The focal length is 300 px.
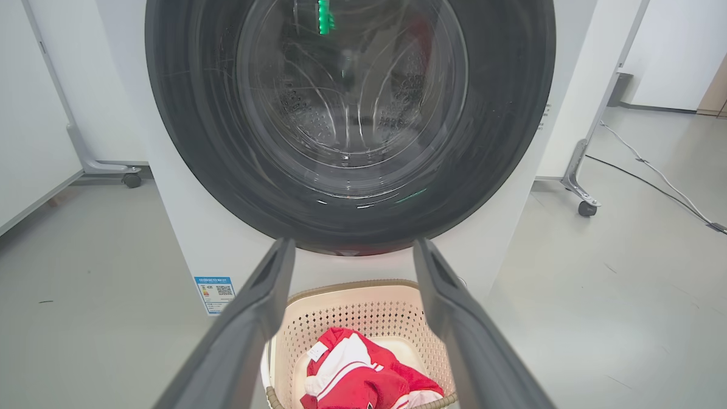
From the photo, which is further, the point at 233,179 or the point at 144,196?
the point at 144,196

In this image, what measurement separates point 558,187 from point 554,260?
526 millimetres

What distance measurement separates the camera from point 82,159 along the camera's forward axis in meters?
0.976

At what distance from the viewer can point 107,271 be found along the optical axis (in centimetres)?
71.9

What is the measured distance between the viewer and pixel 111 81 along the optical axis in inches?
34.48

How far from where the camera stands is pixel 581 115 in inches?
39.76

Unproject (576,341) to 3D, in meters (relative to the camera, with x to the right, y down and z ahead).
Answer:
(0.441, 0.284, 0.619)

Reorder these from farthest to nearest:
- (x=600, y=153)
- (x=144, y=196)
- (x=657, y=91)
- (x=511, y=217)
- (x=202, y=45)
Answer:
(x=657, y=91) → (x=600, y=153) → (x=144, y=196) → (x=511, y=217) → (x=202, y=45)

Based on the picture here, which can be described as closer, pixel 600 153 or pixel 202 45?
pixel 202 45

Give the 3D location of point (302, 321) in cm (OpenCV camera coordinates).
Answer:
(-10.5, 20.2, 52.1)

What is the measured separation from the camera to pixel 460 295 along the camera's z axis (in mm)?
77

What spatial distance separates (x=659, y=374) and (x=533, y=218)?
0.538m

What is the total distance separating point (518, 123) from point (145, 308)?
2.575 ft

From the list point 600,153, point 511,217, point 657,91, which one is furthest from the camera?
point 657,91

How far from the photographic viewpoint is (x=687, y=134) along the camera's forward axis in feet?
6.532

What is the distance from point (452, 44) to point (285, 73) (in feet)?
0.732

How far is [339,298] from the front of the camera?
1.754 ft

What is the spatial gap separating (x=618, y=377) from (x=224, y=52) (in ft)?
2.798

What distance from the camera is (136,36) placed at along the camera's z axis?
33.9 centimetres

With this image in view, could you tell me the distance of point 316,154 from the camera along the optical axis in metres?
0.470

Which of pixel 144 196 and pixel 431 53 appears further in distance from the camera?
pixel 144 196

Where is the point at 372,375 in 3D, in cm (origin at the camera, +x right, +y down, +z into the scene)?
(1.2, 22.0, 38.8)

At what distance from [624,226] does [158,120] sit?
4.347ft
